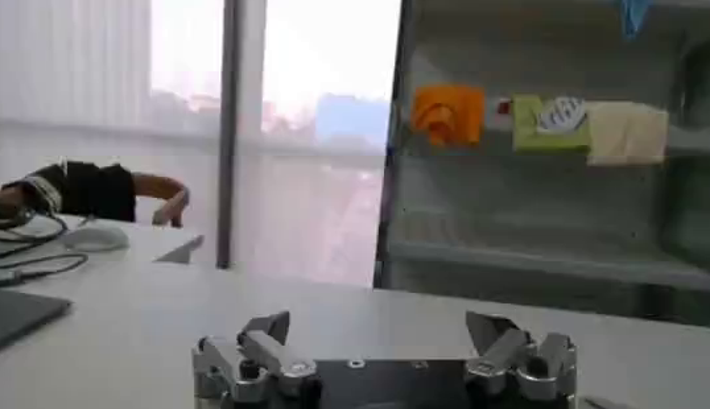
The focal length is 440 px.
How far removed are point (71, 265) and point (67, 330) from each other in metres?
0.21

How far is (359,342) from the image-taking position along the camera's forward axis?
0.50m

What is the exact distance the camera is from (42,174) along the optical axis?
1544mm

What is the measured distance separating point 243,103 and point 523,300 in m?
1.34

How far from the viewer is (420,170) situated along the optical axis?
1537mm

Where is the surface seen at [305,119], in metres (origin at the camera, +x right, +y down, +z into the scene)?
(-0.202, -0.346, 1.783)

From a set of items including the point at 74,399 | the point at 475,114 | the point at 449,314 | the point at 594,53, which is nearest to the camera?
the point at 74,399

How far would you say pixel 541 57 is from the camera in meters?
1.47

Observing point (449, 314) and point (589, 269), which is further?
point (589, 269)

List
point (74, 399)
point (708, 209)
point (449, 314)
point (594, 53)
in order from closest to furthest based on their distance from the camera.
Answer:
point (74, 399), point (449, 314), point (708, 209), point (594, 53)

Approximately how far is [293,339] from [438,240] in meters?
0.83

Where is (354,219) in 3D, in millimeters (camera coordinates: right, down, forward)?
(-3, 63, 1803)

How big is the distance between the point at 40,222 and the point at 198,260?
114.0 cm

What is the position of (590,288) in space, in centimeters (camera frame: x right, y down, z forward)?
(81.8, 29.1, 150.1)

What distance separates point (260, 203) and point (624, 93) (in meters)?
1.42

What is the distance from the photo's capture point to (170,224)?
1.54m

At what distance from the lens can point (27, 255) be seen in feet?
2.22

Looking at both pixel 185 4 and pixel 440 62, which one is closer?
pixel 440 62

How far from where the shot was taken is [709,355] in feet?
1.78

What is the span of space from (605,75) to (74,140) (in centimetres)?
216.1

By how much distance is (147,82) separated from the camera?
186.8 cm

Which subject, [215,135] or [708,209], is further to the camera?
[215,135]

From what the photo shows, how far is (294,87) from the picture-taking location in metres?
1.78
